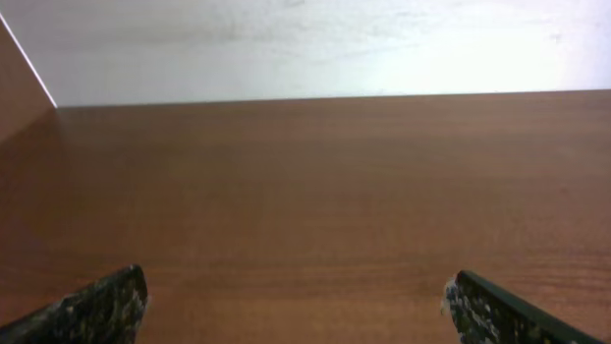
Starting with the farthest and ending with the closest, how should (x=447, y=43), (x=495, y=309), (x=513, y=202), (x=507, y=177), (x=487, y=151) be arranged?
(x=447, y=43)
(x=487, y=151)
(x=507, y=177)
(x=513, y=202)
(x=495, y=309)

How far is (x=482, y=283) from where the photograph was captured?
8.4 centimetres

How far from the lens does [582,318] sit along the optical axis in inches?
10.46

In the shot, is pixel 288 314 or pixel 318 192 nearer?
pixel 288 314

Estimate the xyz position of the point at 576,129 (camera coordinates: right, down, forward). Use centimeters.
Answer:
(42.7, -6.7, 49.7)

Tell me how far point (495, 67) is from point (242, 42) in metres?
0.469

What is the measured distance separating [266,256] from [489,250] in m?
0.231

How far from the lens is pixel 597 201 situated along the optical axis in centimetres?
37.2

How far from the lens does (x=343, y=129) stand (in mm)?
535

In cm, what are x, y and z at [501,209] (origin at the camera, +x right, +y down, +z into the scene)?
(22.9, 4.4, 37.0)

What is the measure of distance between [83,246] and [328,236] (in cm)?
27.7

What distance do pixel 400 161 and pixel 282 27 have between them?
0.316 meters

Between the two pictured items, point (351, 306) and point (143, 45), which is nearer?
point (351, 306)

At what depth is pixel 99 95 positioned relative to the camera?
0.655m

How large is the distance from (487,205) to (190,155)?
1.371ft

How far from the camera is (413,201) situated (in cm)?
38.8

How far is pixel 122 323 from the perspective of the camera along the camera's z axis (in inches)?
3.22

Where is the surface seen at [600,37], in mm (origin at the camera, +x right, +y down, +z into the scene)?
(512, -232, 548)

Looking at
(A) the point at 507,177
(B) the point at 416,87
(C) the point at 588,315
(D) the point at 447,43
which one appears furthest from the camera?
(B) the point at 416,87

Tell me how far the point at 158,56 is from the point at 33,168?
0.281m

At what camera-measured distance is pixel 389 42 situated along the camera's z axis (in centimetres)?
56.8

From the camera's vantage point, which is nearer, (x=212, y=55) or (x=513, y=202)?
(x=513, y=202)

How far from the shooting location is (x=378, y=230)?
355mm
